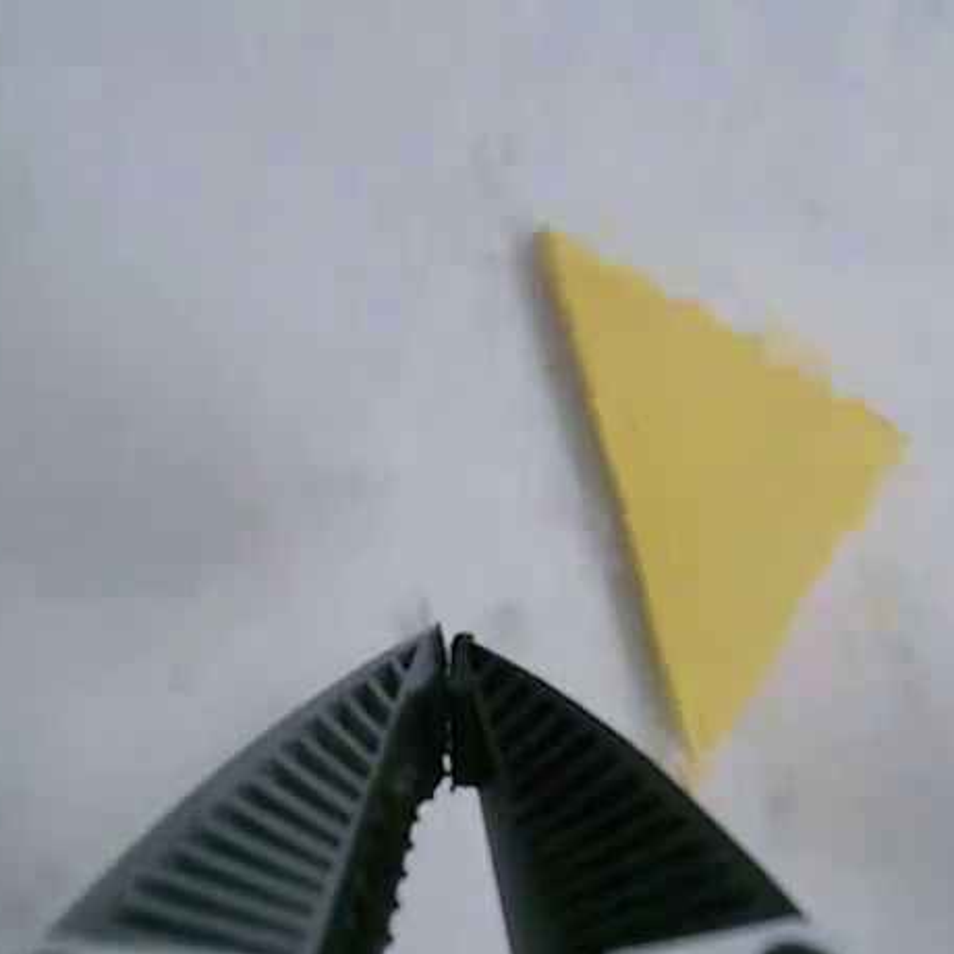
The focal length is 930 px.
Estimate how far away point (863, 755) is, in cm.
17.5
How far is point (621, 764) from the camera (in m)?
0.102
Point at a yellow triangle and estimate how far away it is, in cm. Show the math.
Location: (728, 473)
Edge pixels: (614, 508), (892, 424)
Size in the image = √((892 - 614)² + (508 - 424)²) = 290 px
True size ≈ 5.0 cm
Depth = focal length × true size / size in the image = 930 × 5.0 / 290 = 16.0 cm
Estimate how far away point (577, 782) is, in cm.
10.0
